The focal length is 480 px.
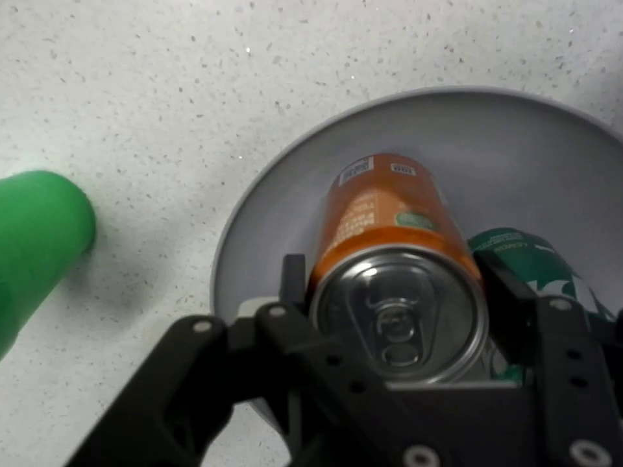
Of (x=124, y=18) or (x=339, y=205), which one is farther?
(x=124, y=18)

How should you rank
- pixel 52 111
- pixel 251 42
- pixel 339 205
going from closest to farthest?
pixel 339 205 < pixel 251 42 < pixel 52 111

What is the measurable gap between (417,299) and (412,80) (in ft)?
0.432

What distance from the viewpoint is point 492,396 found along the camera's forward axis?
0.096 m

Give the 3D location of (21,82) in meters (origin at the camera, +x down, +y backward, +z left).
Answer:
(-0.080, -0.249, 0.153)

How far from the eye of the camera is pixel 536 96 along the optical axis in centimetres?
22.8

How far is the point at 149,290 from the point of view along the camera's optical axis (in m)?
0.295

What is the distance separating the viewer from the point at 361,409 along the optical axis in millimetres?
82

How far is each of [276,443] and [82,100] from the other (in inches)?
9.83

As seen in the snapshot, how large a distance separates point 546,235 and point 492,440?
0.198 m

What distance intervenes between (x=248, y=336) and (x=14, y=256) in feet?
0.461

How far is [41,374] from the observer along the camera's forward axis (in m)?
0.332

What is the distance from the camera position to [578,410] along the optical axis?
81mm

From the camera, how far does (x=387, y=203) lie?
165 mm

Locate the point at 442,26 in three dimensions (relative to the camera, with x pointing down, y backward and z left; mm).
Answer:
(-97, -224, -61)

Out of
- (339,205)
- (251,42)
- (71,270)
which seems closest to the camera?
(339,205)

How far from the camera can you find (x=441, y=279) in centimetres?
14.4

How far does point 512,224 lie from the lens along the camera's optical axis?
0.255 meters

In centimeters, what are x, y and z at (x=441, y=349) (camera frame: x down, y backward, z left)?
(3.6, -14.8, -4.0)

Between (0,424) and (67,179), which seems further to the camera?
(0,424)

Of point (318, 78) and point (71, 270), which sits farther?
point (71, 270)

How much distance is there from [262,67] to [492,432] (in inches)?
7.88

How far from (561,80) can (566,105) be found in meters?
0.012
